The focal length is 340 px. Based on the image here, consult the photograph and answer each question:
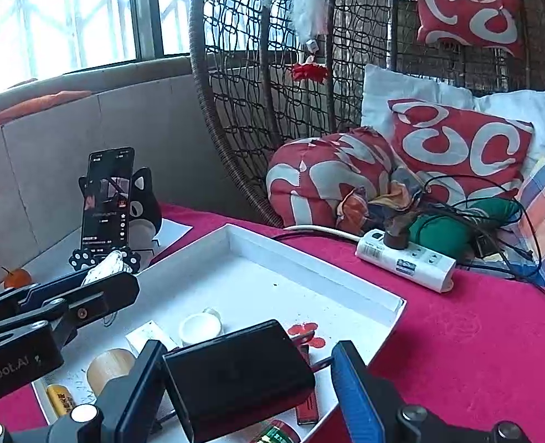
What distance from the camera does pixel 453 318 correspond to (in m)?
0.328

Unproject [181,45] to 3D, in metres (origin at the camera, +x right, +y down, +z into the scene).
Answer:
(-0.278, -0.574, 0.967)

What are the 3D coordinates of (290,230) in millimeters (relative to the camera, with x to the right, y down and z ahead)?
(27, 14, 504)

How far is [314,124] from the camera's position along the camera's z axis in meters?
0.805

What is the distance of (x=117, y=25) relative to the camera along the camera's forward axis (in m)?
0.731

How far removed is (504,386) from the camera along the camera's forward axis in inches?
9.37

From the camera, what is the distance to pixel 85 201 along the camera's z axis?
42.3cm

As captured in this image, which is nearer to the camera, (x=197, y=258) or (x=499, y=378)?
(x=499, y=378)

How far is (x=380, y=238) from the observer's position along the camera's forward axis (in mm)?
427

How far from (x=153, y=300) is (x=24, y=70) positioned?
0.619 meters

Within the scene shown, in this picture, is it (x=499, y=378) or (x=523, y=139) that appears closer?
(x=499, y=378)

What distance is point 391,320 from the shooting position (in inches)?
12.61

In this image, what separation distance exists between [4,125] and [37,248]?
0.711ft

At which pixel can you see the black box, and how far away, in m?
[239,395], 0.090 m

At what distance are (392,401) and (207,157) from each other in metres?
0.810

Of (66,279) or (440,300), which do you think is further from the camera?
(440,300)

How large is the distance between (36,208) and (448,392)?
0.614 m

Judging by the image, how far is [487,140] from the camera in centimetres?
68.1
